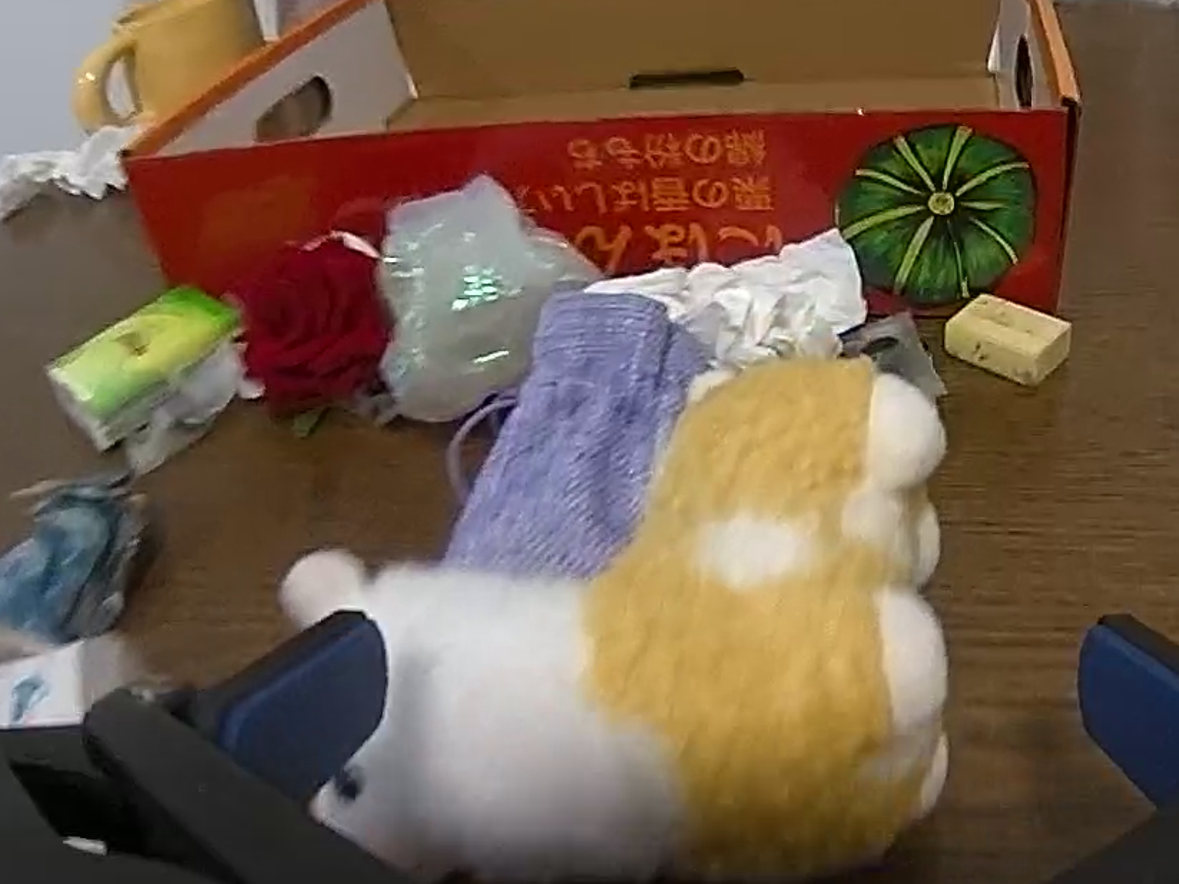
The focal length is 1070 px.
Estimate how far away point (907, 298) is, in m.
0.330
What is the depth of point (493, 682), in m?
0.167
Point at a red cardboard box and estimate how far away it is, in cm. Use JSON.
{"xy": [841, 83], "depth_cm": 52.1}
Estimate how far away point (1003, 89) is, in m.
0.485
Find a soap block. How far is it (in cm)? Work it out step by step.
Location: (1016, 341)
Endpoints: (949, 320), (1065, 359)
Apparent size = sqrt((1065 - 949)**2 + (359 - 320)**2) = 122 px
True size ~ 3.6 cm
Depth = focal length * true size / apparent size = 1070 * 3.6 / 122 = 31.6 cm
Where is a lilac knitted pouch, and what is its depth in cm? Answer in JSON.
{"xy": [562, 484], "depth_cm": 23.5}
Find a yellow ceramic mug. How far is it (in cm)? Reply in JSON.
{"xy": [172, 45], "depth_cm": 57.3}
